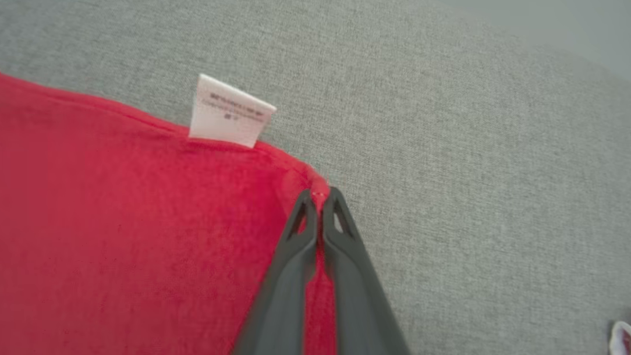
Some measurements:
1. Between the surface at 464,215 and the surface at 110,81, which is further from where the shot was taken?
the surface at 464,215
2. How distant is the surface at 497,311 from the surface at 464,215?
~1.8 inches
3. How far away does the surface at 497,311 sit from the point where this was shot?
~5.4 inches
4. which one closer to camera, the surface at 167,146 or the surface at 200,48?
the surface at 167,146
